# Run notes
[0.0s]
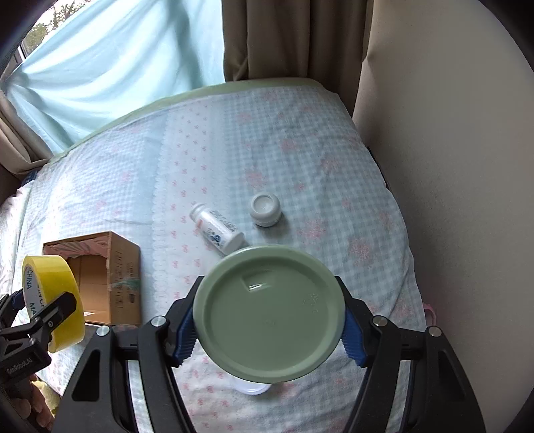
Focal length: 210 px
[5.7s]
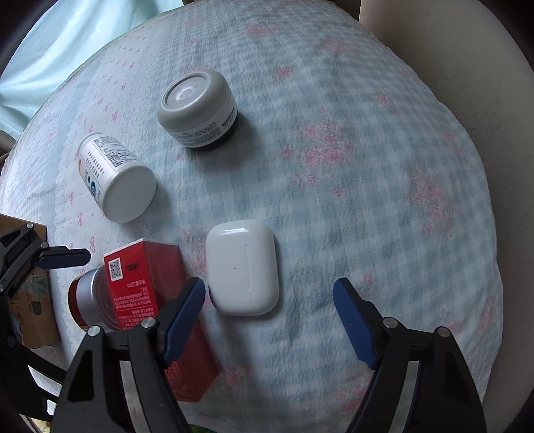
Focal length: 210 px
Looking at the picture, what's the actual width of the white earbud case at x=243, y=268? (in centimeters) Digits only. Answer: 4.3
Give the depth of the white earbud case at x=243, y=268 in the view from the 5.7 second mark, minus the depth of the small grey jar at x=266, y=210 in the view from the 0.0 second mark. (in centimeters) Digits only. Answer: -22.2
